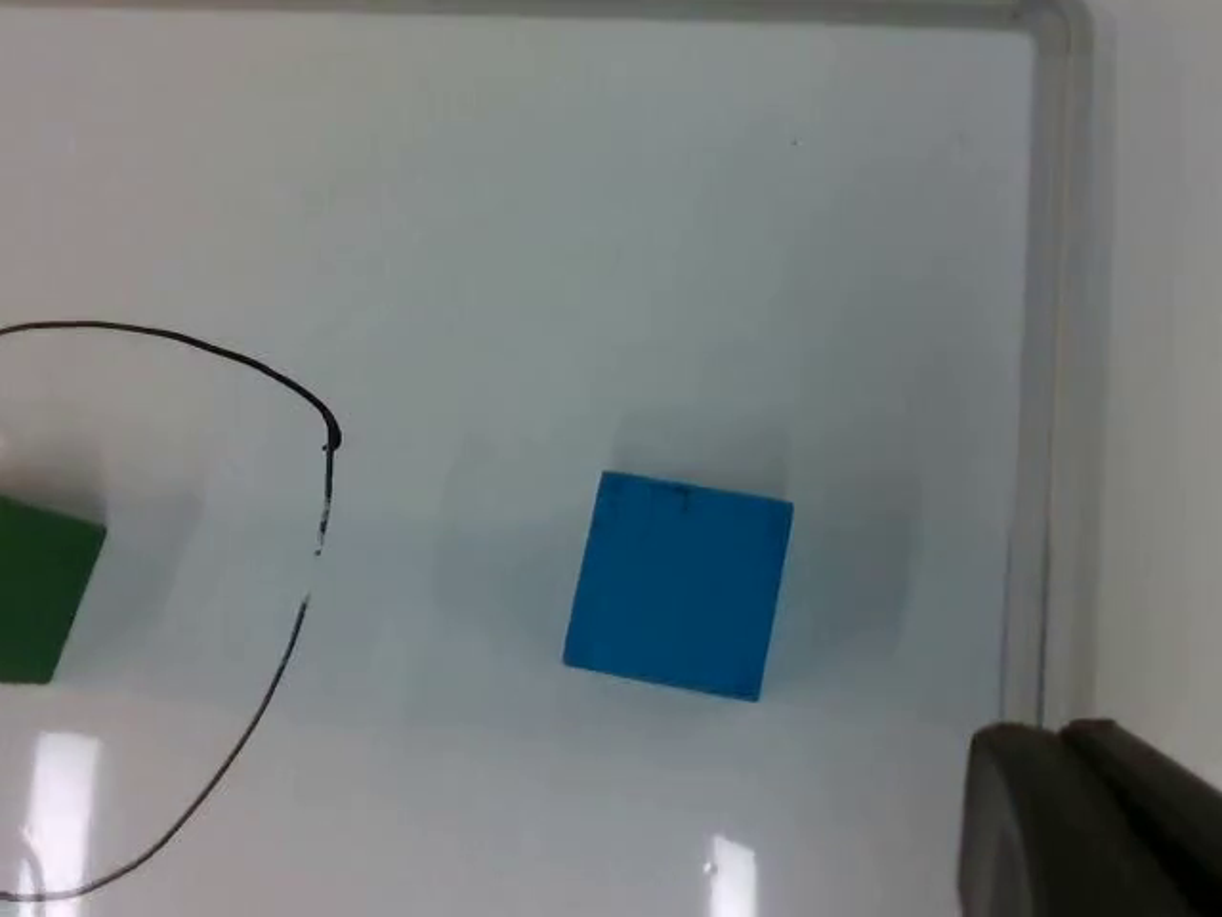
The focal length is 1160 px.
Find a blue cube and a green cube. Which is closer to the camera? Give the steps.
Blue cube: at (680, 583), depth ≈ 28.4 cm
Green cube: at (44, 587), depth ≈ 34.2 cm
Compare the depths: 28.4 < 34.2
Answer: blue cube
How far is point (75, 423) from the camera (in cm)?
37.2
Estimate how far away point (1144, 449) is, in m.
0.329
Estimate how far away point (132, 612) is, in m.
0.357
